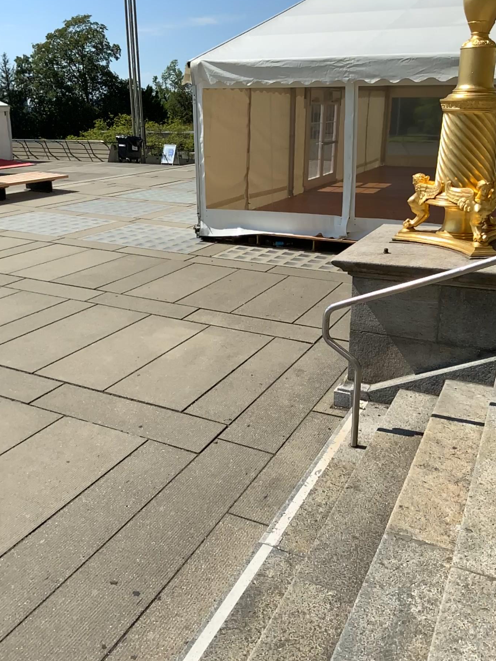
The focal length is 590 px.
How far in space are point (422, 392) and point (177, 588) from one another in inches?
83.0

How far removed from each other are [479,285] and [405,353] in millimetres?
698

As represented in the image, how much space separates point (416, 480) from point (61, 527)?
1867 millimetres

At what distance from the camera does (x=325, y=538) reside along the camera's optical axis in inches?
108

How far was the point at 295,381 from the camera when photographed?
4752mm

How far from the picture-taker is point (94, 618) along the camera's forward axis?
2.60 meters

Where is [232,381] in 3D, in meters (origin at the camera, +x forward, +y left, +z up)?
(4.73, 0.13, -0.41)

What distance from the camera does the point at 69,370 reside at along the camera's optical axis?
16.0ft

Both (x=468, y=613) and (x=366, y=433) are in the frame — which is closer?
(x=468, y=613)

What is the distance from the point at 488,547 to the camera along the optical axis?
86.1 inches

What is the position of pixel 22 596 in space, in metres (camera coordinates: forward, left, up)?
(2.71, 1.03, -1.22)

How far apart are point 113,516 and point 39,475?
25.4 inches

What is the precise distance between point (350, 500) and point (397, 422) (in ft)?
3.02

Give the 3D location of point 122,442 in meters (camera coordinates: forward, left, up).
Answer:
(3.96, 0.85, -0.75)

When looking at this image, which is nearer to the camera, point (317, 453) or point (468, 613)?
point (468, 613)

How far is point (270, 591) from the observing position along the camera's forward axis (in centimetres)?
255

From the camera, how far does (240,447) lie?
3.88 meters

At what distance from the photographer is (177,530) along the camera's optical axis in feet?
10.3

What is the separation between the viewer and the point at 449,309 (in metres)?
3.86

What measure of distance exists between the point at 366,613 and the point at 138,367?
10.5 ft
